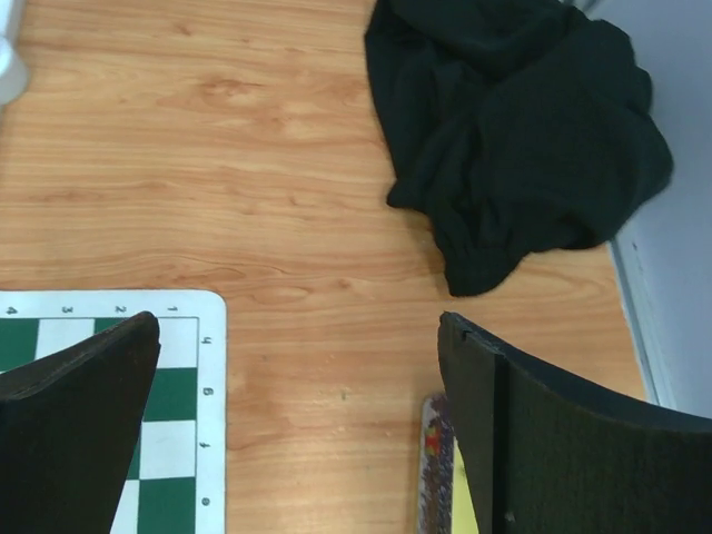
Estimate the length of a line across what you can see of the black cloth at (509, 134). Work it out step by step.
Real size ≈ 22.0 cm
Edges: (388, 153), (650, 114)
Size in the image = √((650 − 388)² + (153 − 114)²) = 265 px
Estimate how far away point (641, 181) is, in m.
0.36
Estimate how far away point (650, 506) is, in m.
0.06
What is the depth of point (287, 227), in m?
0.40
